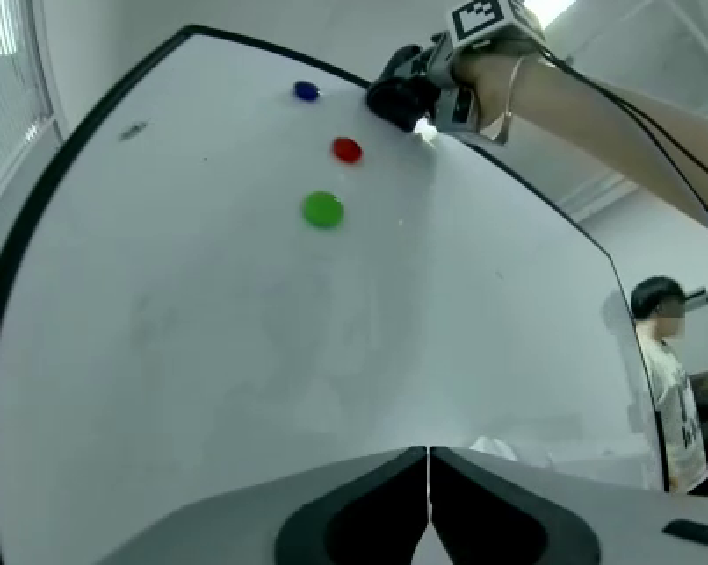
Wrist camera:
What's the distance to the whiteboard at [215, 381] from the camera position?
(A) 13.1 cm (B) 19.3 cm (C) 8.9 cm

(A) 13.1 cm

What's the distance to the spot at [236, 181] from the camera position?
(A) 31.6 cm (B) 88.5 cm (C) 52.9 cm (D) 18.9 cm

(D) 18.9 cm

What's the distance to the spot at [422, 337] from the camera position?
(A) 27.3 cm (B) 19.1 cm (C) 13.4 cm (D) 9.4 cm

(B) 19.1 cm

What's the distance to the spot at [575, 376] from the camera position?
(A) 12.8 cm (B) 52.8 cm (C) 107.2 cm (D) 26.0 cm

(D) 26.0 cm

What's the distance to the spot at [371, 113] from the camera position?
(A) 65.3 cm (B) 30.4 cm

(B) 30.4 cm

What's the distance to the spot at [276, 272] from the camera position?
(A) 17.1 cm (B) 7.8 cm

(A) 17.1 cm

